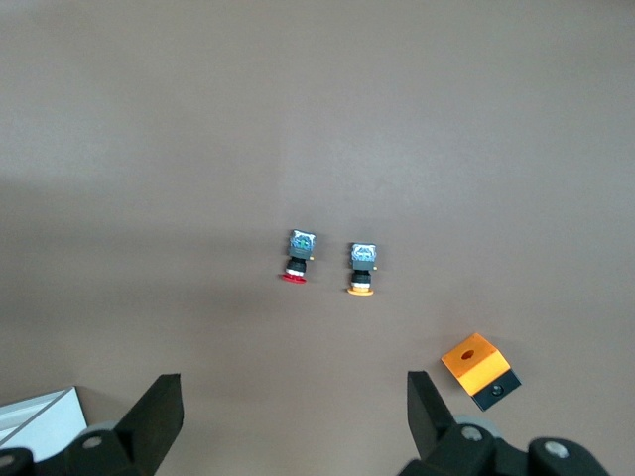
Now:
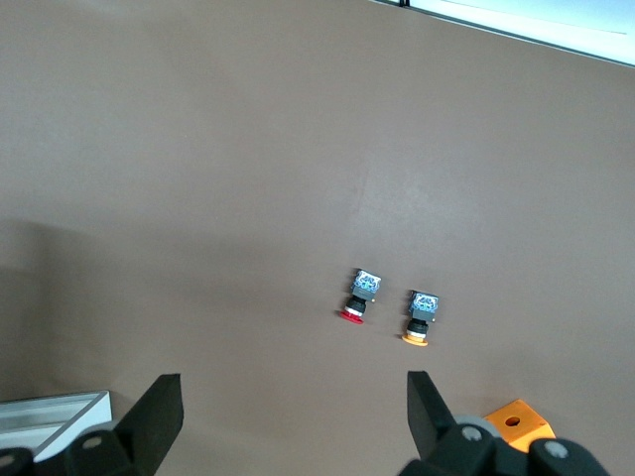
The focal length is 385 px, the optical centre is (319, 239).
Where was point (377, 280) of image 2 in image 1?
[312, 237]
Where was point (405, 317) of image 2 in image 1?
[348, 270]
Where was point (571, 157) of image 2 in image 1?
[490, 84]
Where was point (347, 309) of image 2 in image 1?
[288, 271]
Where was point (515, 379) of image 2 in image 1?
[467, 314]
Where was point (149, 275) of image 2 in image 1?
[89, 268]
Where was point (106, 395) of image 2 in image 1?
[72, 390]
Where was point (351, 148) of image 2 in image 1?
[266, 109]
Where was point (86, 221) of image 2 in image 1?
[16, 225]
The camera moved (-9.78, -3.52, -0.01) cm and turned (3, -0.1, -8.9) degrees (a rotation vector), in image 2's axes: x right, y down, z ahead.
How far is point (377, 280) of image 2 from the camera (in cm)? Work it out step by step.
In image 1: (312, 237)
Lens distortion: small
Corrected for the turn = (312, 237) rotated by (-3, 0.1, 8.9) degrees = (311, 256)
Parallax in x = 311 - 377 = -66 px
Pixels from centre = 311 - 319 = -8 px
Depth = (focal length · move right - pixels from centre · move ahead) / parallax = (385 · (-9.78) - (-8) · (-0.01)) / (-66) = (-3765.3 - 0.08) / (-66) = -3765.38 / (-66) = 57.1 cm
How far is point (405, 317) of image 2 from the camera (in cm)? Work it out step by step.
In image 1: (348, 270)
Lens distortion: small
Corrected for the turn = (348, 270) rotated by (-3, 0.1, 8.9) degrees = (342, 295)
Parallax in x = 342 - 405 = -63 px
Pixels from centre = 342 - 319 = 23 px
Depth = (focal length · move right - pixels from centre · move ahead) / parallax = (385 · (-9.78) - 23 · (-0.01)) / (-63) = (-3765.3 - (-0.23)) / (-63) = -3765.07 / (-63) = 59.8 cm
